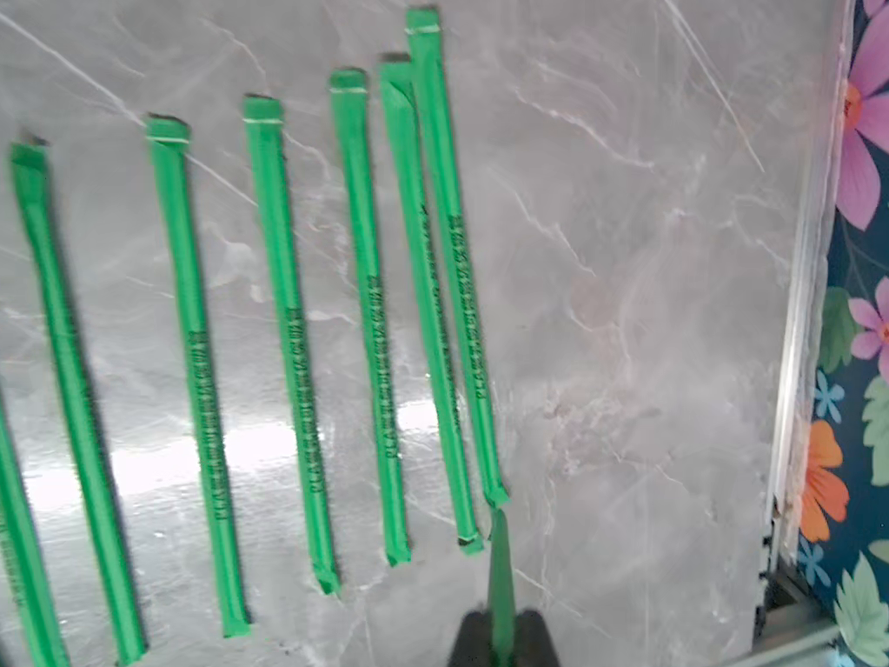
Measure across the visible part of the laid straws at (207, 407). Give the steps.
Real size ~ 23.4 cm
Endpoints: (166, 115), (240, 634)
Apparent size = sqrt((240 - 166)**2 + (634 - 115)**2) = 524 px
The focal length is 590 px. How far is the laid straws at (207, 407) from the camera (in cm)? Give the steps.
Depth = focal length * real size / apparent size = 590 * 23.4 / 524 = 26.3 cm
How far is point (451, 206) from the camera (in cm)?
26.7
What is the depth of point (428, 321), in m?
0.280
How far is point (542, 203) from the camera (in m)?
0.282
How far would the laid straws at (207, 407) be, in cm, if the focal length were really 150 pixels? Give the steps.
Depth = focal length * real size / apparent size = 150 * 23.4 / 524 = 6.7 cm
